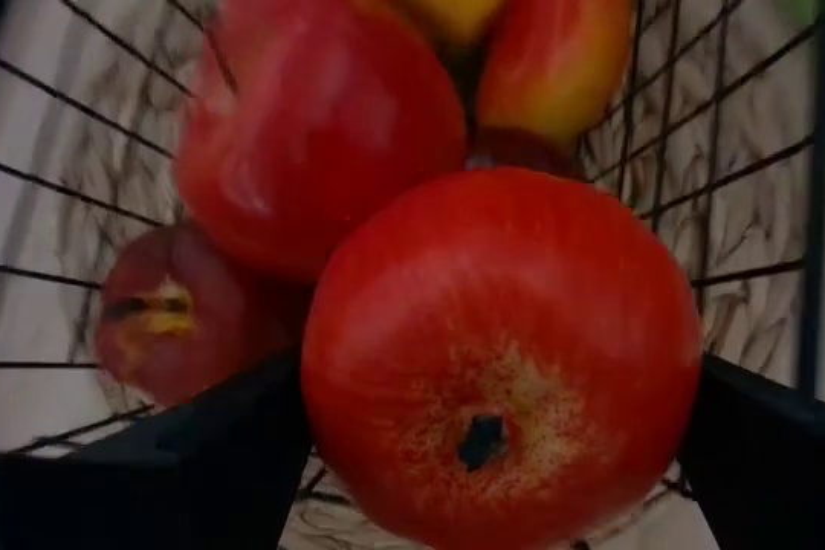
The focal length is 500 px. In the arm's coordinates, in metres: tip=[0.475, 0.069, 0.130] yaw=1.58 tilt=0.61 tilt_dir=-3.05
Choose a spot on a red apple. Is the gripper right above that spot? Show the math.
Red apple: at (503, 355)
Where the gripper would land: (496, 366)
Error right in the image ≈ 0.000 m
Error up in the image ≈ -0.001 m
Image right, in the arm's axes = (cos(yaw), sin(yaw)) = (cos(1.58), sin(1.58)) = (-0.009, 1.000)
Image up, in the arm's axes = (-sin(yaw), cos(yaw)) = (-1.000, -0.009)
Move = error right * image right + error up * image up = 0.000 * (-0.009, 1.000) + (-0.001) * (-1.000, -0.009) = (0.001, 0.000) m
Goal = tip + move = (0.475, 0.069) + (0.001, 0.000) = (0.476, 0.069) m
Length of the move = sqrt(0.001^2 + 0.000^2) = 0.001 m
Lined up (within 0.02 m)? 0.001 < 0.02, so yes
